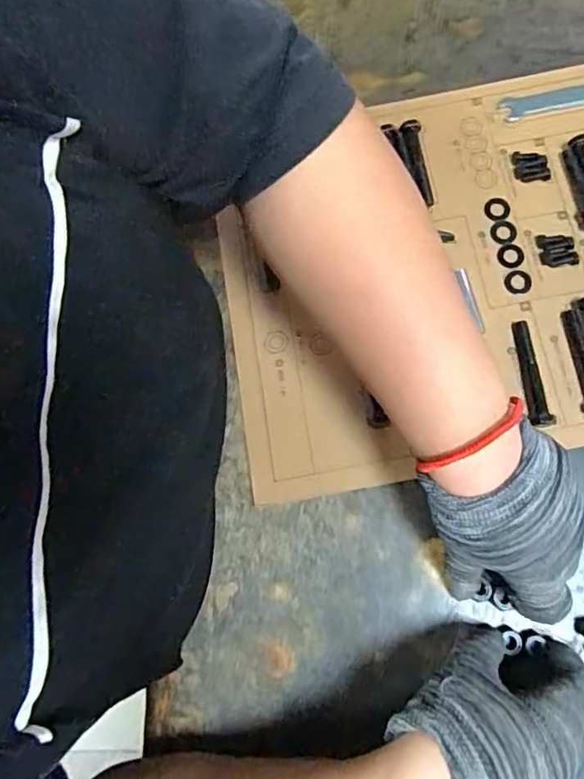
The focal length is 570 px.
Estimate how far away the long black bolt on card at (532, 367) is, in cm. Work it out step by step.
Opposite edges: (514, 322), (544, 426)
Physical size ≈ 7.6 cm
Size in pixels = √((544 - 514)² + (426 - 322)²) = 108 px
Distance from the camera = focal length × physical size / size in pixels = 570 × 7.6 / 108 = 40.1 cm
